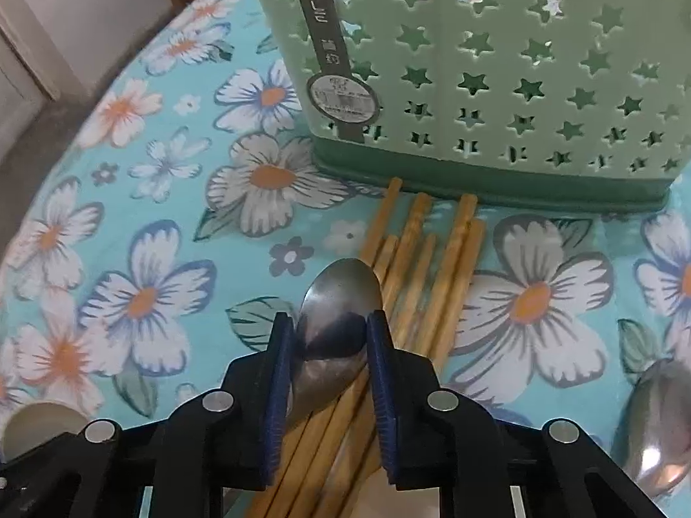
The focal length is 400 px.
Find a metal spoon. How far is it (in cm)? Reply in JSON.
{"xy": [340, 299], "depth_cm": 12.3}
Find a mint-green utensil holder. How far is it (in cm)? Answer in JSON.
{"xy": [548, 31], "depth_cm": 8.8}
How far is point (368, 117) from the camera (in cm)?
14.5
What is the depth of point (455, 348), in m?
0.127
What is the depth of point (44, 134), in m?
1.119
